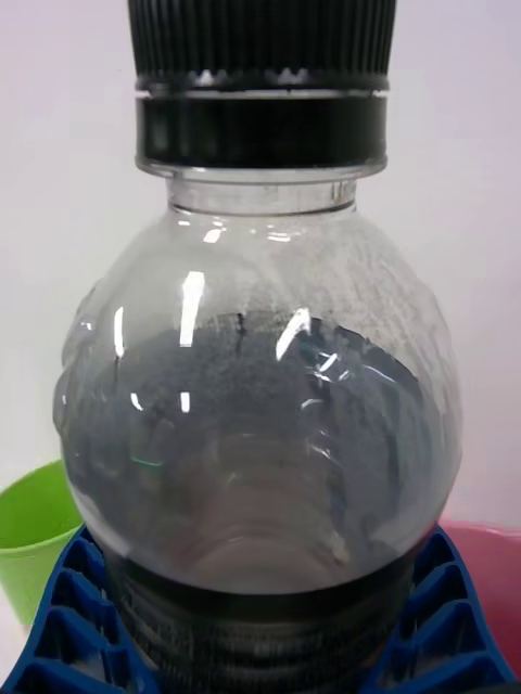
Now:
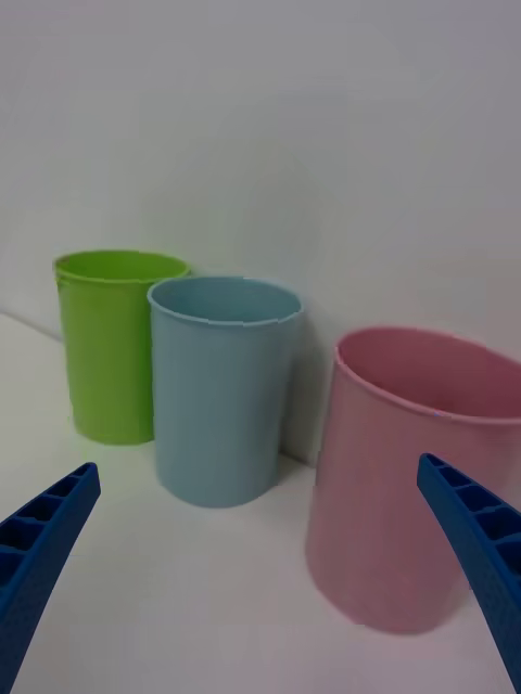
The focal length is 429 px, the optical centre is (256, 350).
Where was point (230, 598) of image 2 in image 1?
out of view
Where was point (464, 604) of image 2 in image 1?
out of view
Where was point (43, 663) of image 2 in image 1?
out of view
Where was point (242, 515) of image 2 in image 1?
out of view
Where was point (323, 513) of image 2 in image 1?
out of view
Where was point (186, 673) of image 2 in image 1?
out of view
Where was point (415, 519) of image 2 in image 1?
out of view
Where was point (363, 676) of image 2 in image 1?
out of view
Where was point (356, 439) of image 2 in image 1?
out of view
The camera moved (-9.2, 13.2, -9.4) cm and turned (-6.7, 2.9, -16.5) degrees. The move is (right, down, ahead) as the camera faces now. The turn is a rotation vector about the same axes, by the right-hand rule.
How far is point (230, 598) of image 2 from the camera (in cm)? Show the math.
In image 1: out of view, so can't triangulate
Depth by eye ≈ 38.2 cm
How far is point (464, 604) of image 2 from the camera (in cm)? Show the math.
In image 1: out of view, so can't triangulate
Depth by eye ≈ 39.7 cm
